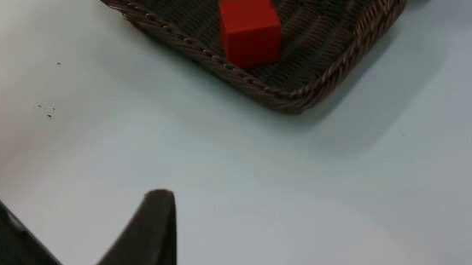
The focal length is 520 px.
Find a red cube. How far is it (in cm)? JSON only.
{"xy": [248, 19], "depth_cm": 48.3}
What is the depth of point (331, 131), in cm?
47.2
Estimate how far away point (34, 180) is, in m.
0.45
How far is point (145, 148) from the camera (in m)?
0.47
